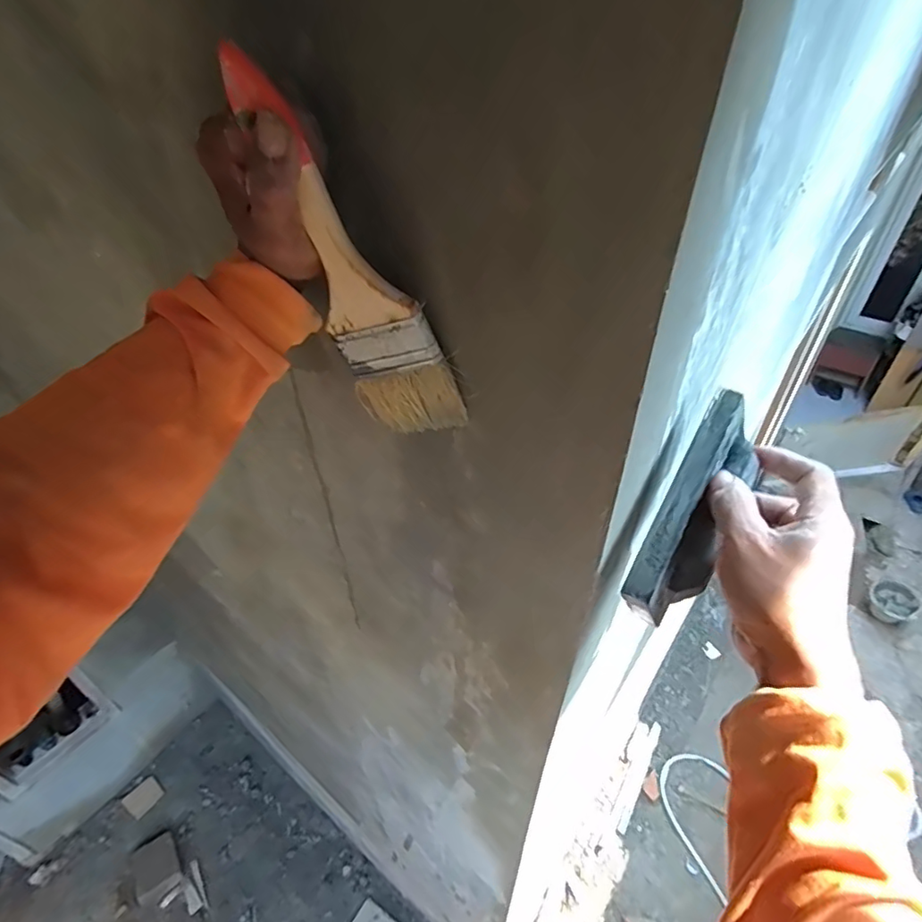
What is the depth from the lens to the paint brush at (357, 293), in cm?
28.1
